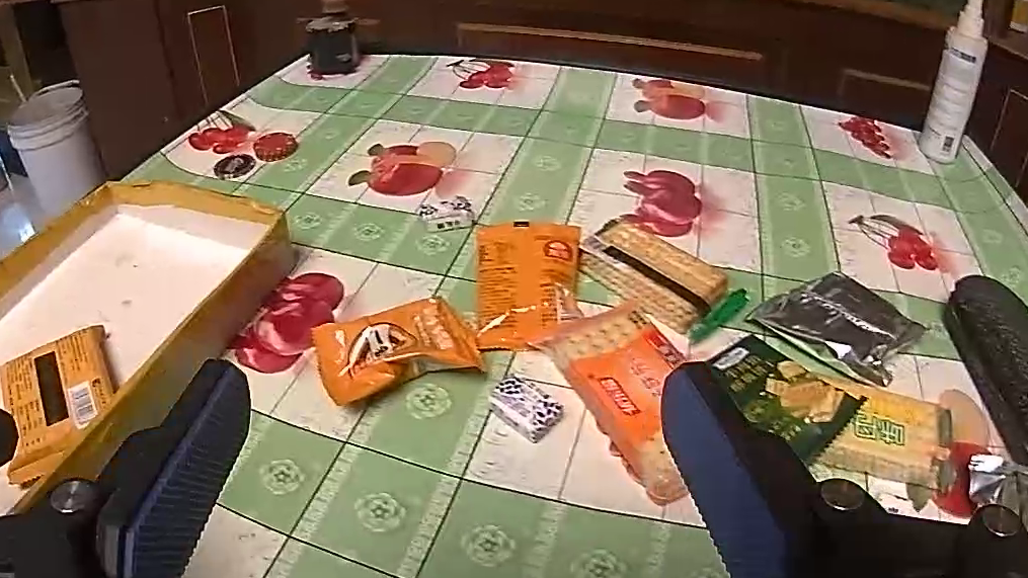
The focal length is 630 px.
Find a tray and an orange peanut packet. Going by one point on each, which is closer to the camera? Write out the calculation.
Tray: at (191, 208), depth ≈ 41.4 cm
Orange peanut packet: at (394, 349), depth ≈ 31.0 cm
Comparison: 31.0 < 41.4
Closer to the camera: orange peanut packet
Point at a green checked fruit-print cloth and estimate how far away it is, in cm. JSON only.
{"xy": [538, 567], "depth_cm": 22.8}
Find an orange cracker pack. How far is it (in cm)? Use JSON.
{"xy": [624, 395], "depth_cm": 27.7}
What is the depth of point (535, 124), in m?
0.560
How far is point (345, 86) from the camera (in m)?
0.654
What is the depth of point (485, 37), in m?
1.348
